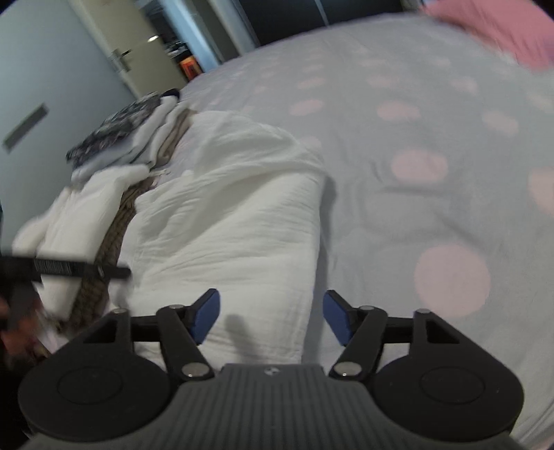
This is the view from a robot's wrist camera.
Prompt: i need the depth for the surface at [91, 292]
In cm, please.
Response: Its depth is about 32.8 cm.

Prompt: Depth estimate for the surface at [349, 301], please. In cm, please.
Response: Estimated at 21.0 cm.

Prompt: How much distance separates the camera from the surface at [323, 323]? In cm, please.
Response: About 20.7 cm.

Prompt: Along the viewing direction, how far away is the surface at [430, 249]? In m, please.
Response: It's roughly 0.203 m from the lens.

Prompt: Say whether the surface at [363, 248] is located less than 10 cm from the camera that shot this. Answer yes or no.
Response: No

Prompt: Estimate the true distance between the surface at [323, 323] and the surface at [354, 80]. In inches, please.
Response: Approximately 20.2 in.

